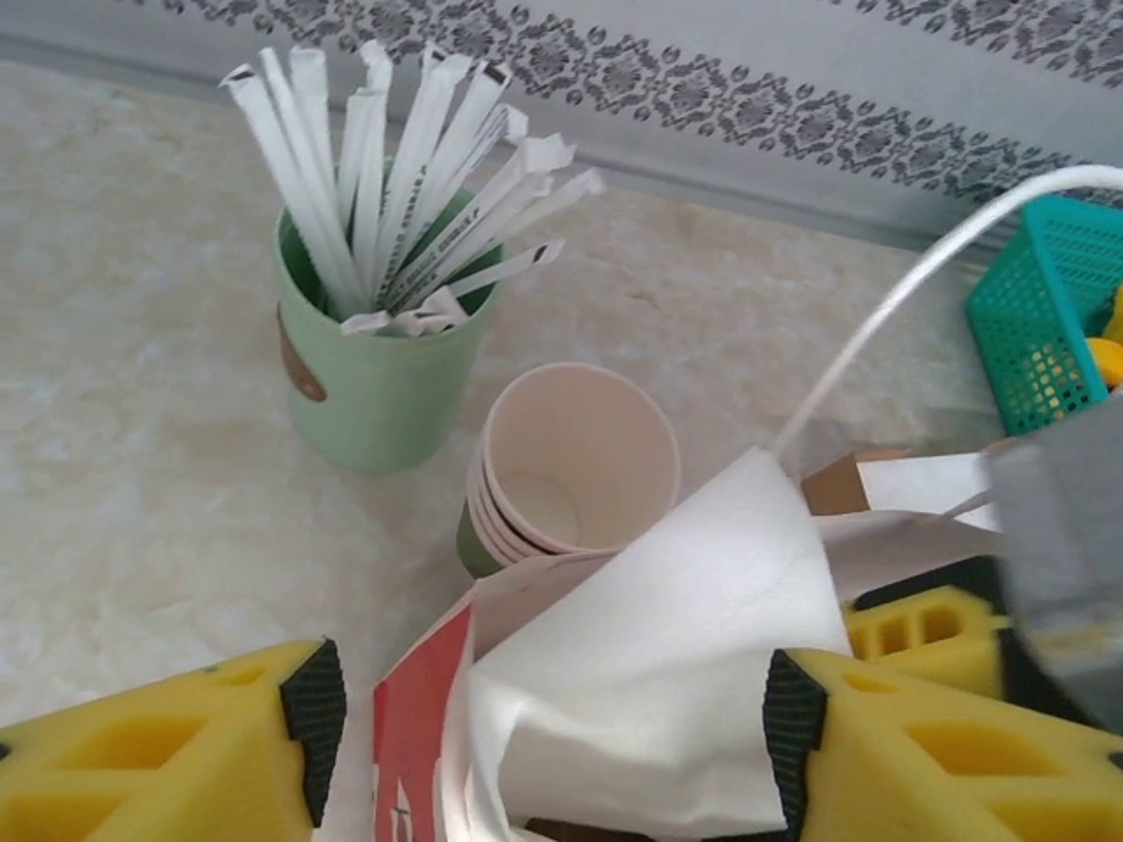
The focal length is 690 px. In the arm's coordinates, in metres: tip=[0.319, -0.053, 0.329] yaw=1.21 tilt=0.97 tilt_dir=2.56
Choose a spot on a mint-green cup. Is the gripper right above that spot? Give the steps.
Mint-green cup: pixel (372, 399)
Spot straight below the gripper: (370, 756)
Offset right in the image ≈ -0.026 m
Offset up in the image ≈ 0.156 m
Image right, in the arm's axes = (cos(yaw), sin(yaw)) = (cos(1.21), sin(1.21)) = (0.353, 0.936)
Image up, in the arm's axes = (-sin(yaw), cos(yaw)) = (-0.936, 0.353)
Move = offset right · image right + offset up · image up = -0.026 · (0.353, 0.936) + 0.156 · (-0.936, 0.353) = (-0.155, 0.031) m
Target = tip + move = (0.319, -0.053) + (-0.155, 0.031) = (0.164, -0.022) m
Distance to move = √((-0.155)² + 0.031²) = 0.158 m
Lined up (within 0.02 m)? 0.158 ≥ 0.02, so no
